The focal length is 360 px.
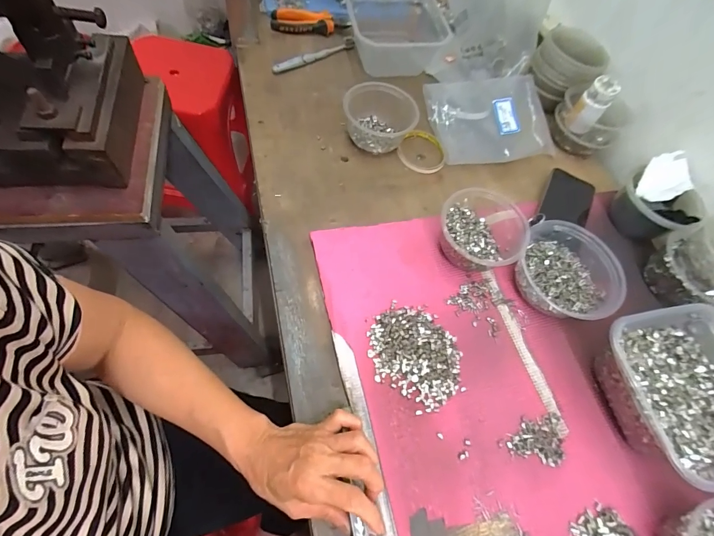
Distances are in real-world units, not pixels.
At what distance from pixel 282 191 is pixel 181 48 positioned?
2.540ft

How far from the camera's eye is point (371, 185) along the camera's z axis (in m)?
0.55

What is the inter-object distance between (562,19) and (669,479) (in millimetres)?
751

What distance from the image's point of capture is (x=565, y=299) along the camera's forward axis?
0.46 meters

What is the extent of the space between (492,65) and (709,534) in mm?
755

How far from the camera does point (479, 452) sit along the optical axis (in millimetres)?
389

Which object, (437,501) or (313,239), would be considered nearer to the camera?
(437,501)

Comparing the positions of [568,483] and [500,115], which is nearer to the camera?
[568,483]

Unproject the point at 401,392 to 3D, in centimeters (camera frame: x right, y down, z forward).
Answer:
(5.1, 14.1, 40.8)

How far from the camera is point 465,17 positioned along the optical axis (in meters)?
0.67

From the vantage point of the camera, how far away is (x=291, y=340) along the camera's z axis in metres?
0.43

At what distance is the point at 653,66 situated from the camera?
0.71 meters

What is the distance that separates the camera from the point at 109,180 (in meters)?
0.50

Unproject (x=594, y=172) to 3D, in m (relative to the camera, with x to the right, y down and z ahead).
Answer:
(0.414, -0.166, 0.627)

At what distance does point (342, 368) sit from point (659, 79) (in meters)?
0.84

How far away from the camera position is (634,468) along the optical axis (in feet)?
1.33

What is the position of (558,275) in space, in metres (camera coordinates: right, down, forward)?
(0.262, 0.009, 0.470)

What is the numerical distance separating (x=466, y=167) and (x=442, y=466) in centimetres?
43.2

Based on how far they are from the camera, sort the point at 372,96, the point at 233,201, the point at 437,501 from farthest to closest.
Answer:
1. the point at 233,201
2. the point at 372,96
3. the point at 437,501

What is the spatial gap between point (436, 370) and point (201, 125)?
88.7 centimetres

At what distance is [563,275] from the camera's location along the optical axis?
0.47 metres

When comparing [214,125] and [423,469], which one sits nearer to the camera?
[423,469]

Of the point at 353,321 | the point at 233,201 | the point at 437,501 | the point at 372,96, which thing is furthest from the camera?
the point at 233,201
